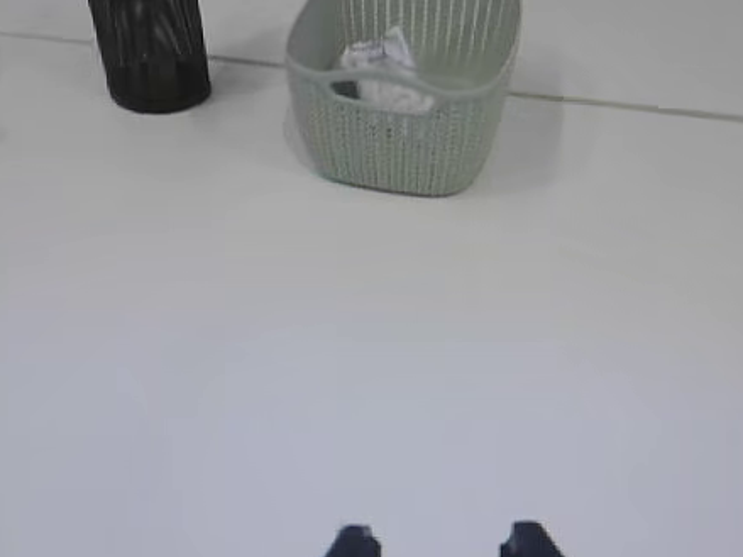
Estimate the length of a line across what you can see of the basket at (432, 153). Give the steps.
Real span: about 14.5 cm
Opposite edges: (291, 98), (503, 98)
Apparent span = 503 - 291 = 212 px
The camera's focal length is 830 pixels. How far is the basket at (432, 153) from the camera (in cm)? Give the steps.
Distance from the camera = focal length * real span / apparent span = 830 * 14.5 / 212 = 56.8 cm
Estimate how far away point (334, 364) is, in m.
0.486
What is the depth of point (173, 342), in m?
0.490
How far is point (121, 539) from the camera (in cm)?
39.8
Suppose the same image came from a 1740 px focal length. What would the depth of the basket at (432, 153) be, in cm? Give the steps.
Distance from the camera = focal length * real span / apparent span = 1740 * 14.5 / 212 = 119.0 cm
